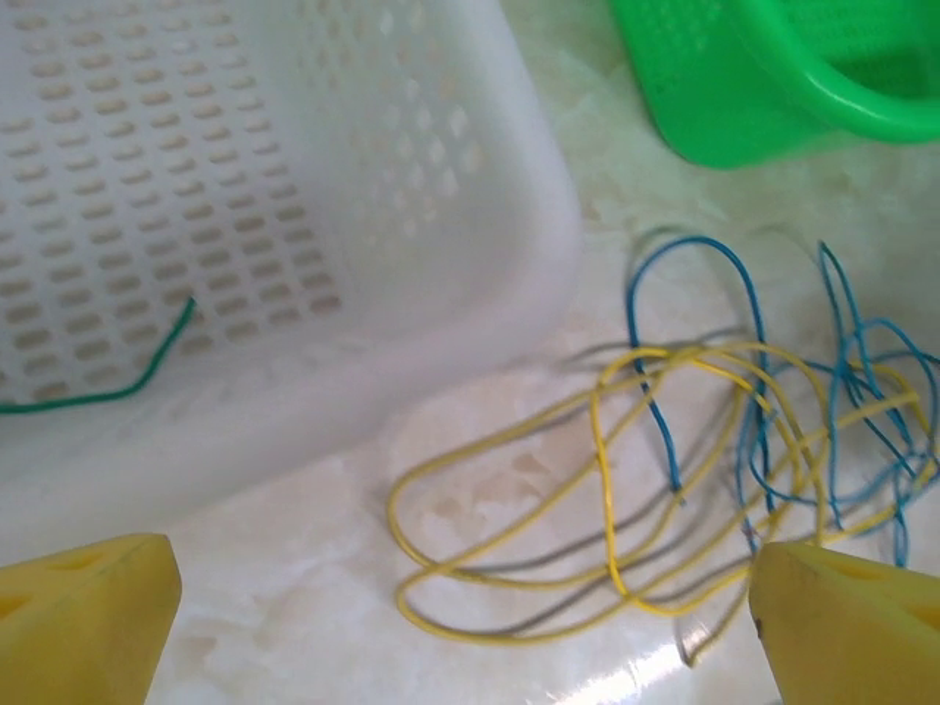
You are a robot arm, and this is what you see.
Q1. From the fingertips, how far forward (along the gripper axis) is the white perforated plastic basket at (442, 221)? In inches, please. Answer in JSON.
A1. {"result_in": 3.9}

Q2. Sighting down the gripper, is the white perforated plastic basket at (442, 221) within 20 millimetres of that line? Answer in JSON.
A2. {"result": false}

